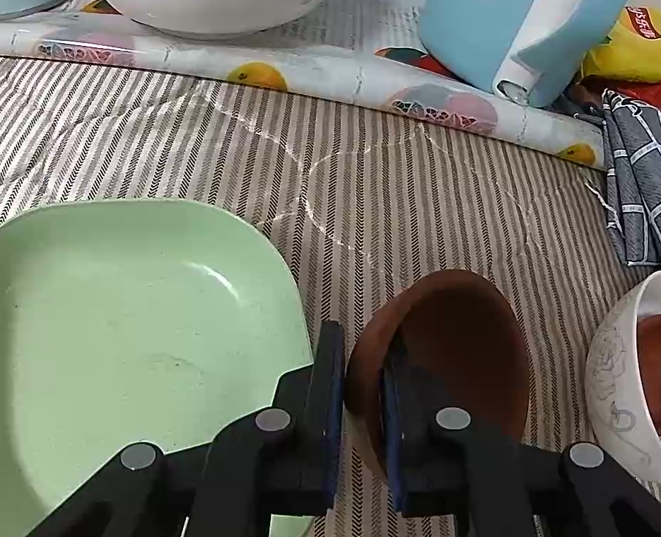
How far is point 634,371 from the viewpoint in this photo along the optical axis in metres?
0.15

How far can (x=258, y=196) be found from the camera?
0.22 m

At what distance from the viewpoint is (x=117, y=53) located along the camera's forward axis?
0.23m

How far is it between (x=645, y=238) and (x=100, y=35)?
40.6 cm

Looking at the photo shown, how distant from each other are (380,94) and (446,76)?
0.231 feet

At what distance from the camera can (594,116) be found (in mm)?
298

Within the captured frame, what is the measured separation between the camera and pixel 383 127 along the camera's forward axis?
268 mm

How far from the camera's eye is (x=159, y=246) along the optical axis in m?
0.17

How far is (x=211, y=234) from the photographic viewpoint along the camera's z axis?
16.7cm

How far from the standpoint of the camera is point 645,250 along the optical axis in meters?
0.26

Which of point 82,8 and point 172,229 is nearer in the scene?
point 172,229

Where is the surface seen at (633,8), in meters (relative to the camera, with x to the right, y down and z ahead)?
(0.317, -0.266, 0.312)

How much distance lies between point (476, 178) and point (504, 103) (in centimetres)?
6.1

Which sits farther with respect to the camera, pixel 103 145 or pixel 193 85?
pixel 193 85

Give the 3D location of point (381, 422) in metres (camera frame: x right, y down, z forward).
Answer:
(0.012, 0.038, 0.101)

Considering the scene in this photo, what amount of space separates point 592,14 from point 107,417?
31.4 centimetres

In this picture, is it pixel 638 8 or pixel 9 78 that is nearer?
pixel 9 78
